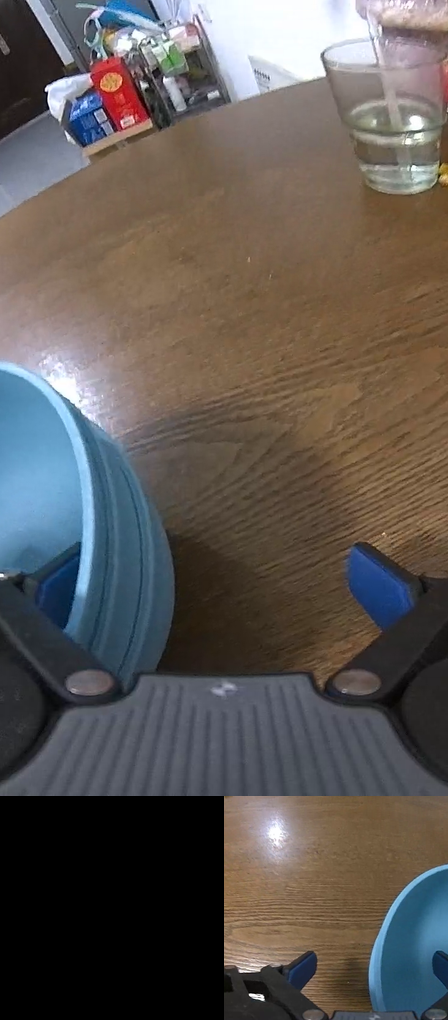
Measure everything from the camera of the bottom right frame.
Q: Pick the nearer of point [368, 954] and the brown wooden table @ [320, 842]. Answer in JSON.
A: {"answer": "point [368, 954]"}
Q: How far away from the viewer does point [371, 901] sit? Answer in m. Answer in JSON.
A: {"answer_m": 0.233}
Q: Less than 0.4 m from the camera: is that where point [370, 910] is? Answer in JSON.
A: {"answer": true}
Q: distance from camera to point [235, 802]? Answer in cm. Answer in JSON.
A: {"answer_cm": 32.3}
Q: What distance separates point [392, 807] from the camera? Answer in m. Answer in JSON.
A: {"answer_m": 0.294}
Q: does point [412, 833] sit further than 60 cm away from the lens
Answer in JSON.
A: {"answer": false}
